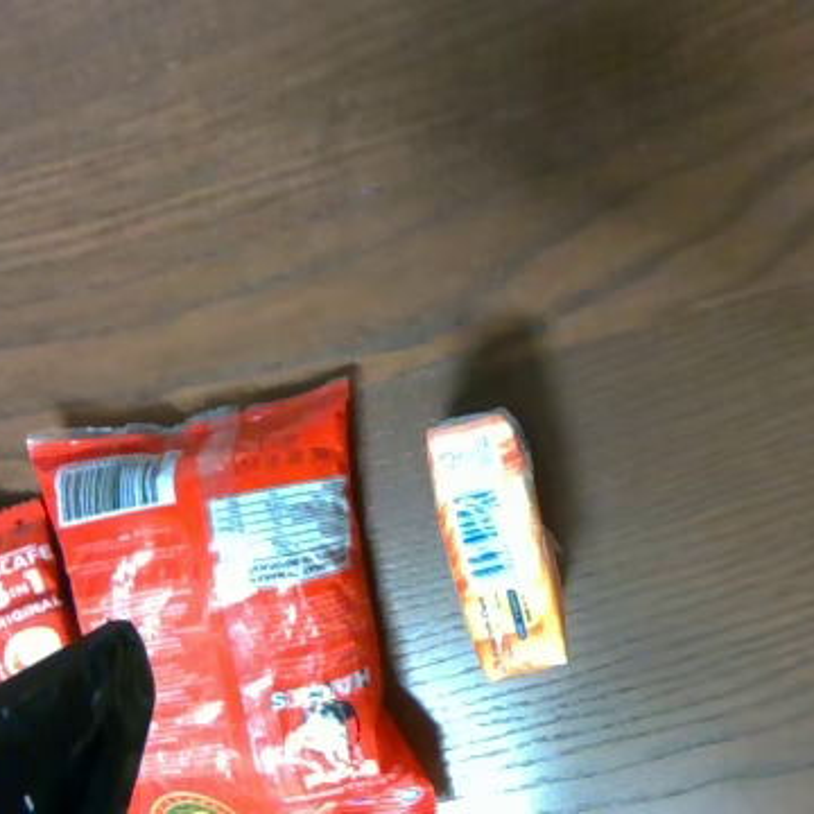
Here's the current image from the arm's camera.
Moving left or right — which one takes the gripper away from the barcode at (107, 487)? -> right
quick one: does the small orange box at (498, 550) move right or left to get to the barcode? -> left
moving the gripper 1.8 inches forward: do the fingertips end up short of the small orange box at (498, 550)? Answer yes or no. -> yes
